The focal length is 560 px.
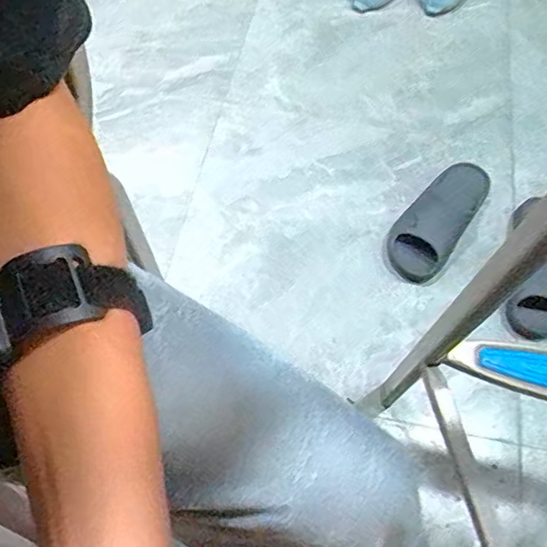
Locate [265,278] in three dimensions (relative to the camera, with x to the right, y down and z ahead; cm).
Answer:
(-1.4, 0.8, 94.9)

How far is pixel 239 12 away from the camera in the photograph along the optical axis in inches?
51.68

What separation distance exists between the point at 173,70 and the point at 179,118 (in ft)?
0.435

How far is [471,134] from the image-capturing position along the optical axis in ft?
3.692

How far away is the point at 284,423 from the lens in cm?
33.0

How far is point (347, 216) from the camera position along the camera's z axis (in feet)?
3.315

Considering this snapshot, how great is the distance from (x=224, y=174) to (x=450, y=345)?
61.1cm

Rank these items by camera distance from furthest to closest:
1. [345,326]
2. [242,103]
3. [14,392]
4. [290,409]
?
[242,103], [345,326], [290,409], [14,392]

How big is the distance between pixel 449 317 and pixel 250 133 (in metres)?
0.680

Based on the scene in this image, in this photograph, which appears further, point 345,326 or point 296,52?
point 296,52

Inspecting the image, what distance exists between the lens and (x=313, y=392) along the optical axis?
357 millimetres

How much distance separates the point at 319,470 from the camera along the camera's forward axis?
324mm

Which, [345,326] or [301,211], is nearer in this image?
[345,326]

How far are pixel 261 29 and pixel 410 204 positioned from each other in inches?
22.71

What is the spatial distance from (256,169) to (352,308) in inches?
13.11

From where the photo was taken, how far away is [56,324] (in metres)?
0.224

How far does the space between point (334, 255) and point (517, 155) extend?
462mm

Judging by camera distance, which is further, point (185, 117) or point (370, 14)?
point (370, 14)

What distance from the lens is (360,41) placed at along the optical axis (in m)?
1.227

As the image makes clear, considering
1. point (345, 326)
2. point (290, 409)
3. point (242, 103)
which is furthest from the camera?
point (242, 103)

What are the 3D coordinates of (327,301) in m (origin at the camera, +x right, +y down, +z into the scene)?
(0.092, 0.047, 0.941)

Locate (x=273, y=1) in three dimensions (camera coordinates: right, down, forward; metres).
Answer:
(0.001, -0.636, 1.299)

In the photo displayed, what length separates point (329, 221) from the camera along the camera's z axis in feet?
3.283
